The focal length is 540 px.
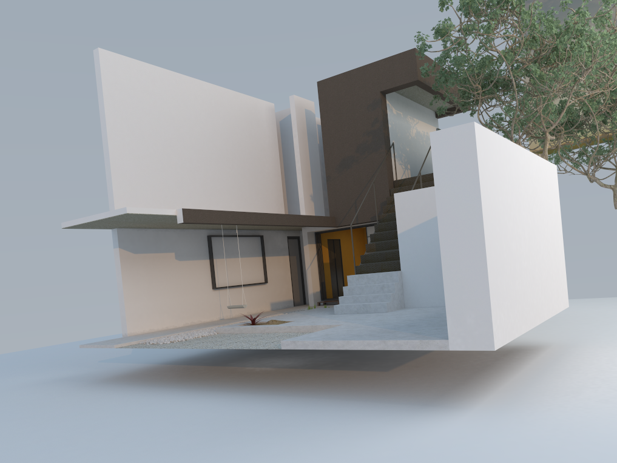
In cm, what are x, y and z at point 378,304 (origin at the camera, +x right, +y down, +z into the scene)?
(131, 135, 986)

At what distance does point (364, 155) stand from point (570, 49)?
4.84 metres

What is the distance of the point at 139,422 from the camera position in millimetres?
6353

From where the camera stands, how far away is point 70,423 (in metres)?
6.62

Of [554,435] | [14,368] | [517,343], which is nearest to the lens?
[554,435]

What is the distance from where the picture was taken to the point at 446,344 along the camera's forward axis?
225 inches

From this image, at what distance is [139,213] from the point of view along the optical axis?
9123 mm

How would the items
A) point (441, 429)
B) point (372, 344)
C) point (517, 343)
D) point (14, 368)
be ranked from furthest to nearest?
point (14, 368), point (517, 343), point (372, 344), point (441, 429)

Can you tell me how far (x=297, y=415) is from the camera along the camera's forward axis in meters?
6.00

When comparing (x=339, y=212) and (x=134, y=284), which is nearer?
(x=134, y=284)

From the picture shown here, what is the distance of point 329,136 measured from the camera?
45.9 feet

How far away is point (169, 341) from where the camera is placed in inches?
359

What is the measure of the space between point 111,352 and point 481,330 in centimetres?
1144

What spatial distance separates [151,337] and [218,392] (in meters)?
2.88

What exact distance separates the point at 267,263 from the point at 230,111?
4.04 m

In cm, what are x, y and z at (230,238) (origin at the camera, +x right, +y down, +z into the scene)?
(-195, 19, 1340)

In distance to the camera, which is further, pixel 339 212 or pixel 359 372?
pixel 339 212

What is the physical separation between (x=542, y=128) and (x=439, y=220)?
6.95 metres

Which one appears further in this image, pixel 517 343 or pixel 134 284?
pixel 134 284

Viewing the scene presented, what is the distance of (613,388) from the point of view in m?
5.90

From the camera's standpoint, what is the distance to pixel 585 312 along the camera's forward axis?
1308 cm

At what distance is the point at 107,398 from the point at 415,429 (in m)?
5.08

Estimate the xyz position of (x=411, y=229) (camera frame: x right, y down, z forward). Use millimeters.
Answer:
(1978, -43, 10320)
